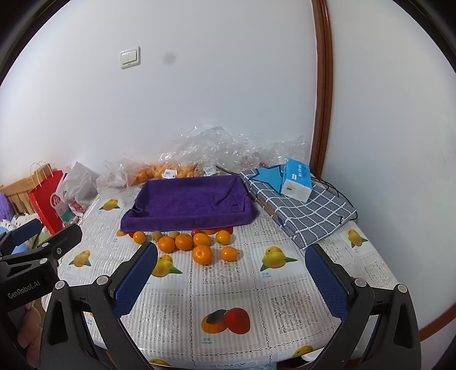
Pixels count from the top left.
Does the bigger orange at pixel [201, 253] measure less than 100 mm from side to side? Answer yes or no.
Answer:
yes
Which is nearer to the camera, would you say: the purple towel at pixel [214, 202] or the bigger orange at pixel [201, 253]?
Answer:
the bigger orange
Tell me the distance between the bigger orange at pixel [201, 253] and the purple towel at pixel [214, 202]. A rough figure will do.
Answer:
20 cm
